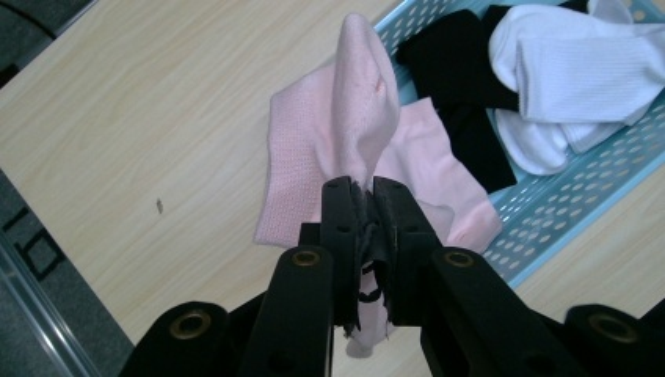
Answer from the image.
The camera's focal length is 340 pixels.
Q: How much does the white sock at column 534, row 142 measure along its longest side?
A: Roughly 5.9cm
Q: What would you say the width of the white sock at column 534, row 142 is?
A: Roughly 4.0cm
